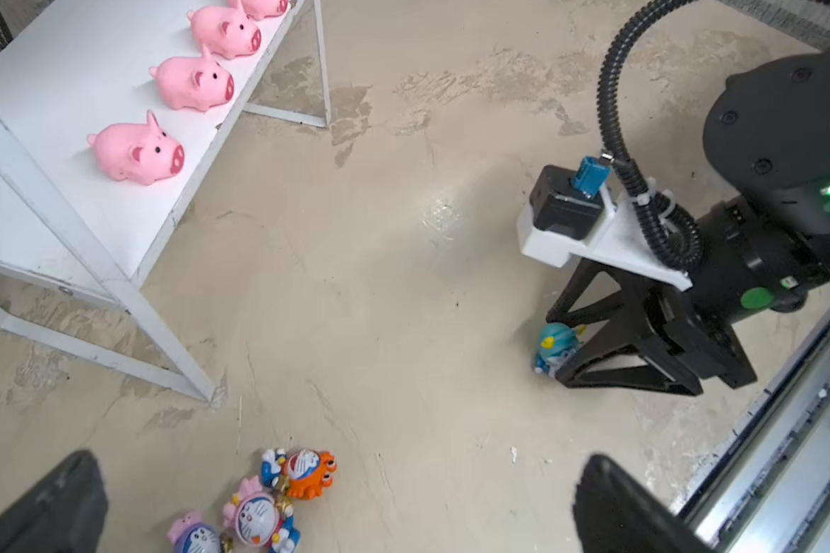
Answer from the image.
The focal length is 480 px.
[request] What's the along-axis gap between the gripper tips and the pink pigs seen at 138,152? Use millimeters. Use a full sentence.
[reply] Along where the gripper points, the separation between its tips and the pink pigs seen at 138,152 is 185 mm.
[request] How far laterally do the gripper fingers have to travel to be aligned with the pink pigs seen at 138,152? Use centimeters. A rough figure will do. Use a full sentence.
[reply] In the left-right direction, the pink pigs seen at 138,152 is displaced from the claw by 11 cm to the left.
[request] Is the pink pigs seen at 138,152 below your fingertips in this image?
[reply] No.
